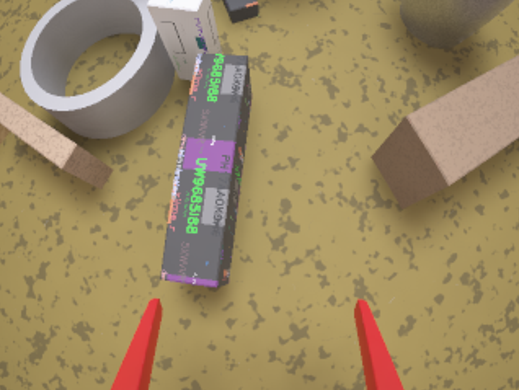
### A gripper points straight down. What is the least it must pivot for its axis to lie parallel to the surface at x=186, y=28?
0 degrees

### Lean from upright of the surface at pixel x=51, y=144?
90 degrees

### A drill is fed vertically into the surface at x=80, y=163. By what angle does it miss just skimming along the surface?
0 degrees

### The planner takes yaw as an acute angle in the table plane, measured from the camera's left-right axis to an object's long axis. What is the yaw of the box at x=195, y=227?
84 degrees

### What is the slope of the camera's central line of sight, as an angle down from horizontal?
79 degrees

